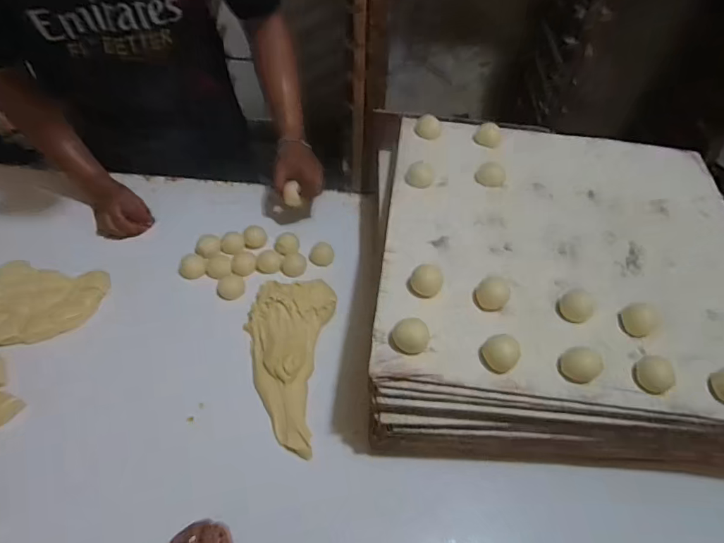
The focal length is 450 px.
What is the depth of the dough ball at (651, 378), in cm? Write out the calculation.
Edge pixels: (632, 375), (675, 375)
True span ≈ 5.3 cm
Span in pixels = 675 − 632 = 43 px
Distance from the camera = focal length × true span ÷ span in pixels = 450 × 5.3 ÷ 43 = 55.5 cm
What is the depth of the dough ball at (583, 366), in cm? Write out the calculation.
Edge pixels: (557, 366), (603, 366)
True span ≈ 5.7 cm
Span in pixels = 603 − 557 = 46 px
Distance from the camera = focal length × true span ÷ span in pixels = 450 × 5.7 ÷ 46 = 55.8 cm
